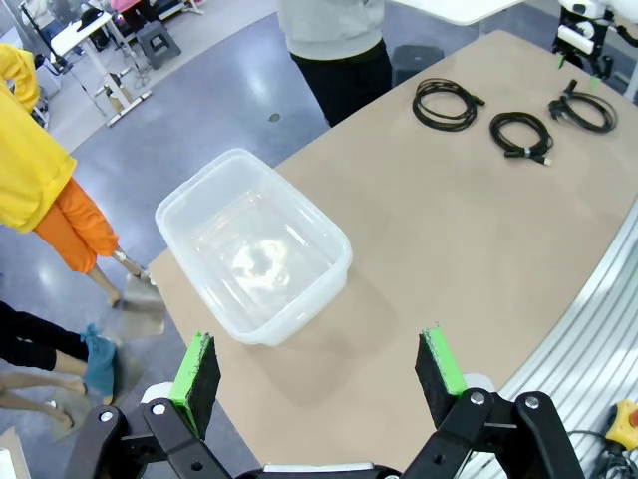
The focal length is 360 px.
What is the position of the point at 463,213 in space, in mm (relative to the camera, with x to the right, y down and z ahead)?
(258, -60, 609)

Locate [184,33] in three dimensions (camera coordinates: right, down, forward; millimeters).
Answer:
(-1553, -2480, 3504)

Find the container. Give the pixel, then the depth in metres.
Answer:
(335, 235), 0.505 metres

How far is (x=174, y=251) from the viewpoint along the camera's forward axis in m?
0.549

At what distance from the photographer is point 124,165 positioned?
8.020 ft

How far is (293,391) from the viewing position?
0.519m

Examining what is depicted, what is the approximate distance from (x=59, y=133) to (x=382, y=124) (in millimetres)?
3985

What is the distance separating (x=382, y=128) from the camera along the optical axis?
2.459 ft

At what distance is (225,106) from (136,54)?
2298 millimetres

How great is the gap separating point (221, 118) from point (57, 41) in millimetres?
2268

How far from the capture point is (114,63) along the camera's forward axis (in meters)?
3.675

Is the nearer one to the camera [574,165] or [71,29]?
[574,165]

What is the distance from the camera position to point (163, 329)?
1670 mm

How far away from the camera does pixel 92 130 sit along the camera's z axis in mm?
2923

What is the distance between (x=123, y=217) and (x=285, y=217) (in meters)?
1.947

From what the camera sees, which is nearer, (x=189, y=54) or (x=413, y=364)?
(x=413, y=364)

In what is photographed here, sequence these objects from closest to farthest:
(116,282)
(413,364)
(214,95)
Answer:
(413,364), (116,282), (214,95)

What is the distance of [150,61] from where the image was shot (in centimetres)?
315.1
